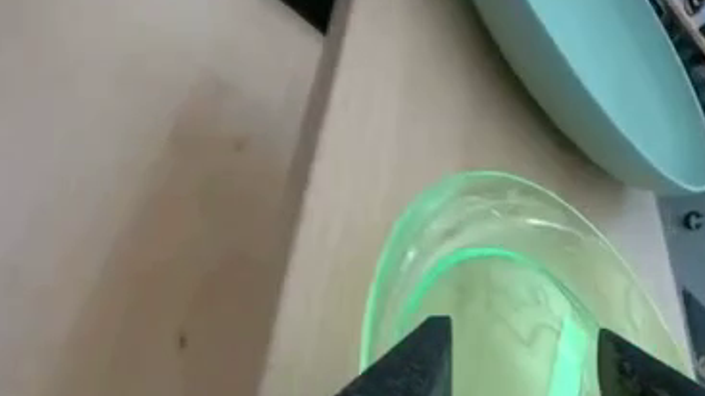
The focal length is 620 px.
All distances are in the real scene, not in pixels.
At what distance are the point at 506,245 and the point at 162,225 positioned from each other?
0.536ft

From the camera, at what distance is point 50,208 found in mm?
255

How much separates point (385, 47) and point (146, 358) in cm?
15.1

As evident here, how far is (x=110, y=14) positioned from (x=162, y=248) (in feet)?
0.394

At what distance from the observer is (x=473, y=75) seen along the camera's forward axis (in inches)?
8.41

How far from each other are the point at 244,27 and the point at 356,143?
0.802 feet

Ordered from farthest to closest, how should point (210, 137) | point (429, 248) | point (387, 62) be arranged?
point (210, 137), point (387, 62), point (429, 248)

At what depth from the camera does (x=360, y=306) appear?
0.131 metres

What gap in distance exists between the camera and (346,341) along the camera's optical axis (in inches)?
4.86

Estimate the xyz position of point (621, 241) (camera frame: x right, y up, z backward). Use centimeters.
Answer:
(10.6, -1.7, -23.3)

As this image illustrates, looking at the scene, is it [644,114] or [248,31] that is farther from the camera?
[248,31]

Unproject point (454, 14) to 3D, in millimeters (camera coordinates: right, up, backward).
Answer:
(38, 66, -227)

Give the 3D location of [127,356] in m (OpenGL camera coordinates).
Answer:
(-0.082, -0.060, -0.245)

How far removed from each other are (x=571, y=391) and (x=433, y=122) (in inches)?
3.37

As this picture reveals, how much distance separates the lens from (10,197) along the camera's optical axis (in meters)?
0.248

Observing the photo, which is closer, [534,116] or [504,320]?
[504,320]

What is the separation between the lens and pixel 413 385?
0.252 ft

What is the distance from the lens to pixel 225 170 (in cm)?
31.8

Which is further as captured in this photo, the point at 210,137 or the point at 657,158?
the point at 210,137

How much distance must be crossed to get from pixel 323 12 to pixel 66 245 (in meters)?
0.233

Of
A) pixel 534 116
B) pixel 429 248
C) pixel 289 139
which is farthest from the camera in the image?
pixel 289 139

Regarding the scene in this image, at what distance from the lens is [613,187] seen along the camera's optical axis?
254 mm

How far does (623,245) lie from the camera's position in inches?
9.20
